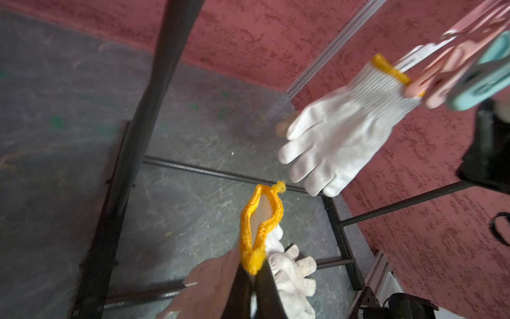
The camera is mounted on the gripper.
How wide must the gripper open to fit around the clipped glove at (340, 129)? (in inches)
4.0 inches.
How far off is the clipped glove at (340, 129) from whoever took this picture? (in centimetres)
24.7 centimetres.
